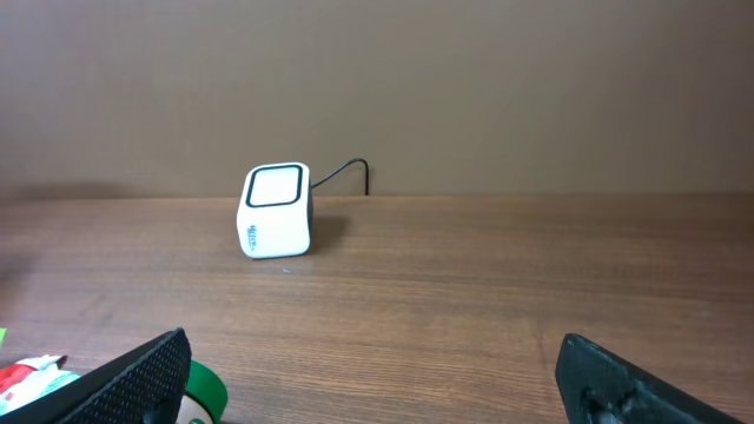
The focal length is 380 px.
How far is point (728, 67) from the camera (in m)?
0.480
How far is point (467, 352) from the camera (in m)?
0.327
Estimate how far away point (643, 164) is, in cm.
55.3
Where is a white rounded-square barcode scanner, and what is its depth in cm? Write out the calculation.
Location: (276, 207)
Endpoints: (237, 214), (312, 207)
Apparent span = sqrt((312 - 237)^2 + (214 - 207)^2) = 75 px
Real span: about 9.4 cm
Depth = focal length * real span / apparent span = 380 * 9.4 / 75 = 47.6 cm
